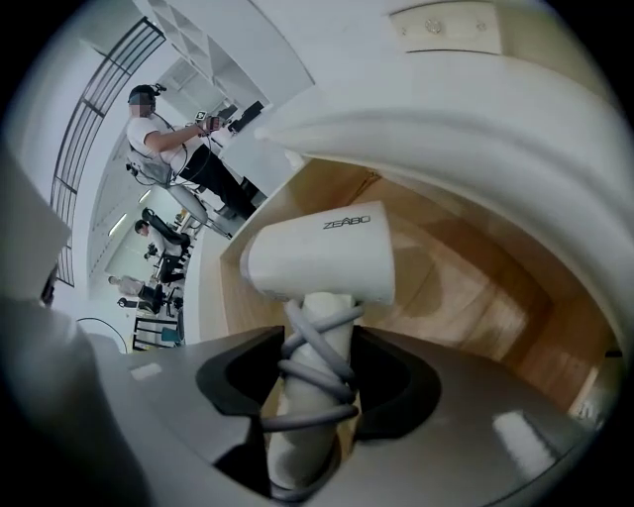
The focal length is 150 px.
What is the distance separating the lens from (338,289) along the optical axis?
0.280ft

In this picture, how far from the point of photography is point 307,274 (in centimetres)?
8.7

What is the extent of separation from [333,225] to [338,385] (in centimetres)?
9.0

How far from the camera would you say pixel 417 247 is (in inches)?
5.66

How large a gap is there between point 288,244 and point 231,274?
143 millimetres

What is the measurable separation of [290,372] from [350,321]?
0.044m

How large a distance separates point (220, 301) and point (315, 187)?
0.604ft

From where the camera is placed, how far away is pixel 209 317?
12.0 centimetres

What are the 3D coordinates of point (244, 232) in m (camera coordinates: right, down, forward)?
(-0.097, -0.028, 0.191)

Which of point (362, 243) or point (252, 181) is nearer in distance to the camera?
point (362, 243)

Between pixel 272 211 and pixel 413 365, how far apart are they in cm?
20.2

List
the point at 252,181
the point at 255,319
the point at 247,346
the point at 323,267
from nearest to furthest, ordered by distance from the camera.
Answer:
the point at 247,346
the point at 323,267
the point at 255,319
the point at 252,181

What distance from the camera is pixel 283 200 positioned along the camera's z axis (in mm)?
188

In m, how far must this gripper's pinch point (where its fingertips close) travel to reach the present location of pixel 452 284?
0.141

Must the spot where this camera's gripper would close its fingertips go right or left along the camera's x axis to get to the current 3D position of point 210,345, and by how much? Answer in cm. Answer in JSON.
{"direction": "left", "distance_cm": 4.4}

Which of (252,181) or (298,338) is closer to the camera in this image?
(298,338)

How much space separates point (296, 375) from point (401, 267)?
0.137 meters

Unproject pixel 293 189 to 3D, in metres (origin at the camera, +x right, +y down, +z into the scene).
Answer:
(-0.029, -0.083, 0.185)

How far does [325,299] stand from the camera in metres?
0.084

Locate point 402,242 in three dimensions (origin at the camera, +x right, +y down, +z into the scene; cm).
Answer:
(9.8, -1.2, 15.4)

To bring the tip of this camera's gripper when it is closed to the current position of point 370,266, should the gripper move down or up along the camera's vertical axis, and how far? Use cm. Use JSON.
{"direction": "up", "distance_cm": 4.6}

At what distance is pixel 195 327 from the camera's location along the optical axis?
10.7cm

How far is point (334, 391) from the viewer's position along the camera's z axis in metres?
0.062

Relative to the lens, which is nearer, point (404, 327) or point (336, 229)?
point (336, 229)

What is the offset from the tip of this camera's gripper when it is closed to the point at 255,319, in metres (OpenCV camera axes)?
(-0.063, 0.024, 0.051)

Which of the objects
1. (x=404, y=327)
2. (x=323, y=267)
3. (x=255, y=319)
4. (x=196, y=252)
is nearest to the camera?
(x=323, y=267)

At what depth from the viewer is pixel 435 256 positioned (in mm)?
130
